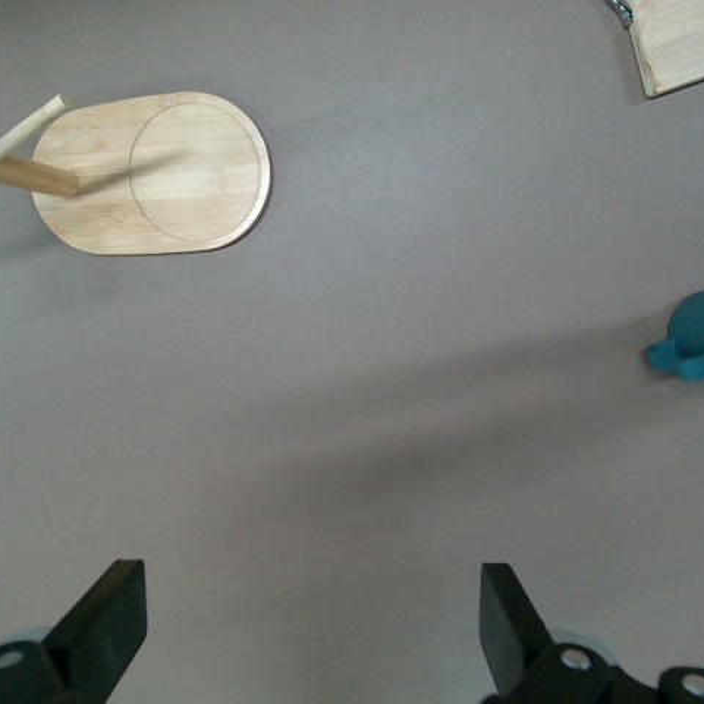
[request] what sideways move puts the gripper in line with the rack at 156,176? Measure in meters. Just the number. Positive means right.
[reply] -0.165
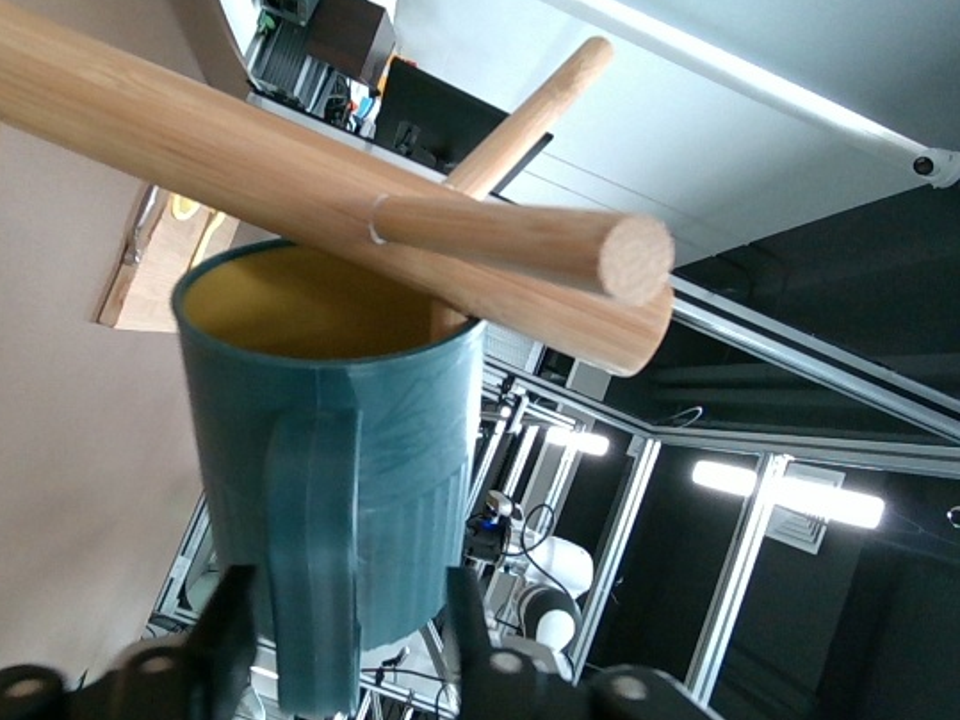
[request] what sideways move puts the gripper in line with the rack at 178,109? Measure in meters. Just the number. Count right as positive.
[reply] -0.033
